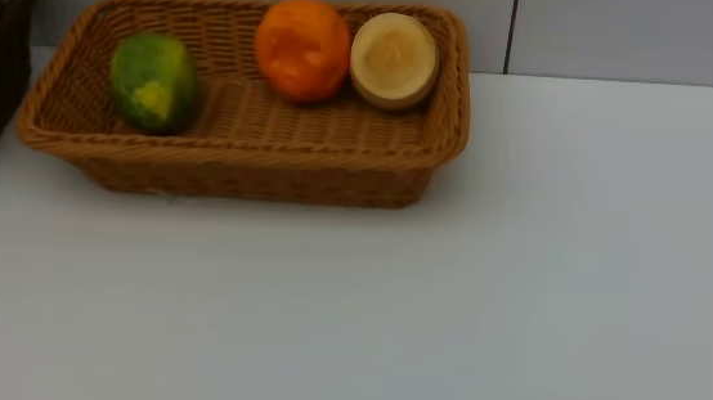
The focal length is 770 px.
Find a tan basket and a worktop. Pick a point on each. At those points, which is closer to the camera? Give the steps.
Tan basket: at (247, 171), depth ≈ 50.8 cm
Worktop: at (485, 350), depth ≈ 45.9 cm
Compare the depths: 45.9 < 50.8
Answer: worktop
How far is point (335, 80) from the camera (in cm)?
58.9
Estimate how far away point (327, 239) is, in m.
0.520
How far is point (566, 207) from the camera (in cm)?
54.0
